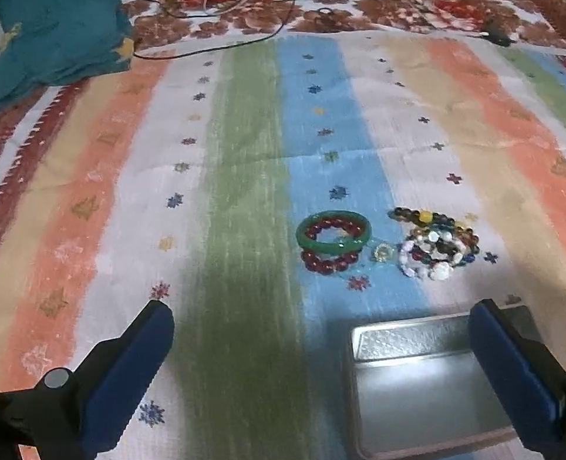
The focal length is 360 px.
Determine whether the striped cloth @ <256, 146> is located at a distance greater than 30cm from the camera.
Yes
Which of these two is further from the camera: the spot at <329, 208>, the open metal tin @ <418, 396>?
spot at <329, 208>
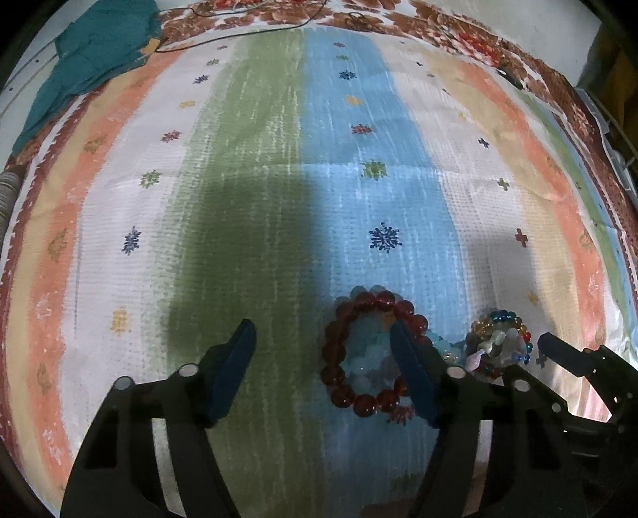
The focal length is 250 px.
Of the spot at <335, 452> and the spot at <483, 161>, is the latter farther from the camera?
Yes
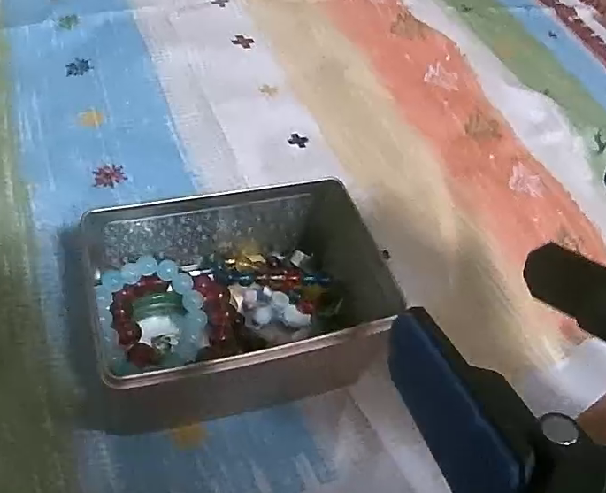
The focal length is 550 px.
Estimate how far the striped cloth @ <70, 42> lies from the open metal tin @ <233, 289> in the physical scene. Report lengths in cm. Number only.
26.3
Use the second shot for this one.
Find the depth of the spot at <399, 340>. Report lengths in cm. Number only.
10.5
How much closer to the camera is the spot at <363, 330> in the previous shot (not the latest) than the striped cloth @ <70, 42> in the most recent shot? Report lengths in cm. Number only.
25.5
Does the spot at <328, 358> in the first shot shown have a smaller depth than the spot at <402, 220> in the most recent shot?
Yes
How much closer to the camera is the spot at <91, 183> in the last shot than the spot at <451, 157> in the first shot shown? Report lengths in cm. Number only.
9.2
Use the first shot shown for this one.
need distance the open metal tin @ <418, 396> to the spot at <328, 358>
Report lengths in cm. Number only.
8.0
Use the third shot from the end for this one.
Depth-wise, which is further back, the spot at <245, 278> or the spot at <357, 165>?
spot at <357, 165>
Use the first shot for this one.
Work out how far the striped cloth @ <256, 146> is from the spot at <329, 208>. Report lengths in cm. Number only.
14.2
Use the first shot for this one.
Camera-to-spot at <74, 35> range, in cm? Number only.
64.8
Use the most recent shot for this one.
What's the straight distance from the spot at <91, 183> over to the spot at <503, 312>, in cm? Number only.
28.8
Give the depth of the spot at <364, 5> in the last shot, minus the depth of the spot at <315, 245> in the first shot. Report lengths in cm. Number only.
20.2
